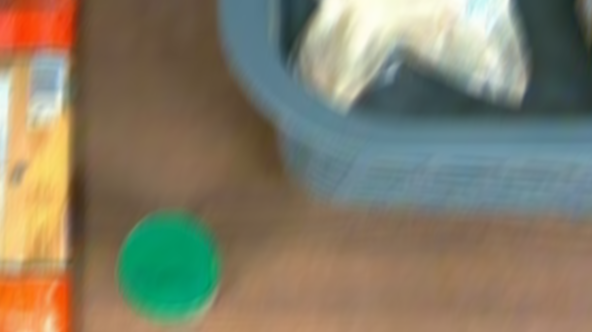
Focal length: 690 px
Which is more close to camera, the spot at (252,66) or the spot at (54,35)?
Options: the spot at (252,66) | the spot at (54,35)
the spot at (252,66)
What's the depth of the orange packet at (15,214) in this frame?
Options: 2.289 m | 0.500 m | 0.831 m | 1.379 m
0.500 m
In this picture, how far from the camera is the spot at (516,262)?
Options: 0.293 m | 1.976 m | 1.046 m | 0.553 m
0.553 m
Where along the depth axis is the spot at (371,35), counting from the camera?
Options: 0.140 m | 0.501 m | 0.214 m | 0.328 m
0.501 m
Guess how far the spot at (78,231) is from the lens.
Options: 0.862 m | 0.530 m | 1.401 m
0.530 m
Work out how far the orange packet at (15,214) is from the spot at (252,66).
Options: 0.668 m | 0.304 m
0.304 m
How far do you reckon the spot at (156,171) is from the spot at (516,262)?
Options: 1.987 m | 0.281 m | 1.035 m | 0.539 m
0.281 m
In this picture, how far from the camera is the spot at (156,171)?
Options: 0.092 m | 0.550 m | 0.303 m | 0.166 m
0.550 m
